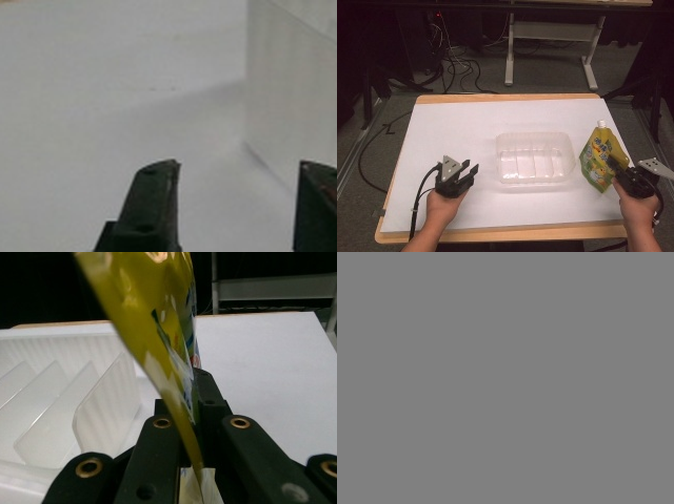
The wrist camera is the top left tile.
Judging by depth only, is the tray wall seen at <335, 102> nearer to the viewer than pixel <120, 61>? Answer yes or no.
Yes.
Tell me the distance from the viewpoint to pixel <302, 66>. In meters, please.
Around 0.182 meters.
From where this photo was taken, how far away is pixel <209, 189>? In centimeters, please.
Around 22.7 centimeters.
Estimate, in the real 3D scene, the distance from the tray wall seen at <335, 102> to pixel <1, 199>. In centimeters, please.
Around 16.1 centimeters.
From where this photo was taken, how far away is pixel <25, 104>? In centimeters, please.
Around 28.4 centimeters.
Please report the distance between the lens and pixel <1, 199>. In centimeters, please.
Around 22.2 centimeters.
